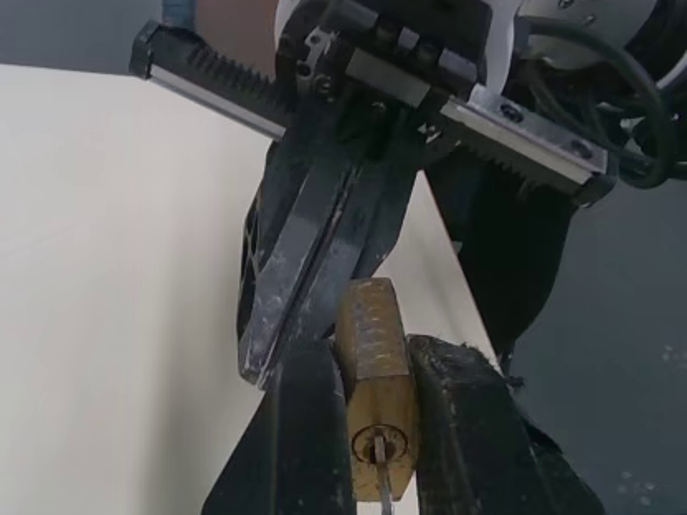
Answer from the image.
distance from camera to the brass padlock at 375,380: 9 centimeters
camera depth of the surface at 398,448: 9 centimeters
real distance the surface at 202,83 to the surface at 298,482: 12 centimeters
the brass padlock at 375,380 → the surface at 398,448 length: 1 centimeter
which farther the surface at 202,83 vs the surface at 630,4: The surface at 630,4
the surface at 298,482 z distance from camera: 7 centimeters
